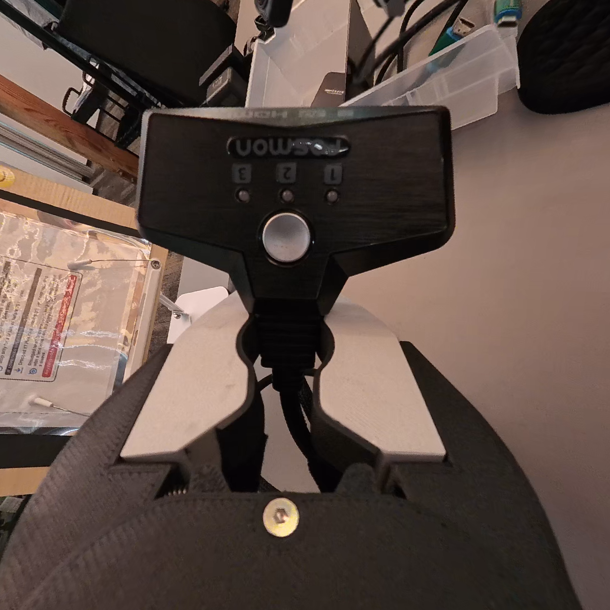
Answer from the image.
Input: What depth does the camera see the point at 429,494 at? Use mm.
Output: 58 mm.
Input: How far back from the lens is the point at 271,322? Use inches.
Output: 4.1 in.
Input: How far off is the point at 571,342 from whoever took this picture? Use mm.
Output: 241 mm.
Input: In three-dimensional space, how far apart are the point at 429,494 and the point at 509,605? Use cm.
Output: 1.7 cm.
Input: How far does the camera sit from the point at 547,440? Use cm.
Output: 23.4 cm.
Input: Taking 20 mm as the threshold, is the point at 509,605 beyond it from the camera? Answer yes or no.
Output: Yes.
